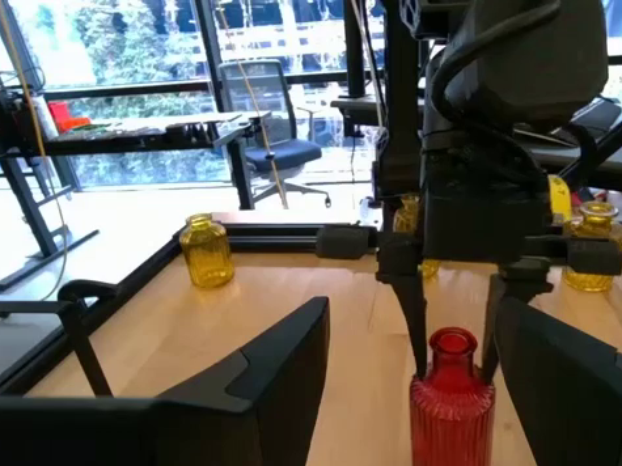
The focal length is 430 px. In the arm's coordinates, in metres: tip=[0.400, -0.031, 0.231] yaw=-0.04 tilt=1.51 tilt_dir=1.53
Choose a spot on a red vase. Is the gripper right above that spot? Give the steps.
Red vase: pixel (453, 401)
Where the gripper would land: below the image
Error right in the image ≈ 0.036 m
Error up in the image ≈ 0.114 m
Image right, in the arm's axes = (cos(yaw), sin(yaw)) = (cos(-0.04), sin(-0.04)) = (0.999, -0.040)
Image up, in the arm's axes = (-sin(yaw), cos(yaw)) = (0.040, 0.999)
Move = error right × image right + error up × image up = 0.036 × (0.999, -0.040) + 0.114 × (0.040, 0.999) = (0.041, 0.112) m
Target = tip + move = (0.400, -0.031) + (0.041, 0.112) = (0.441, 0.081) m
Length of the move = √(0.041² + 0.112²) = 0.119 m
Lined up (within 0.02 m)? 0.119 ≥ 0.02, so no
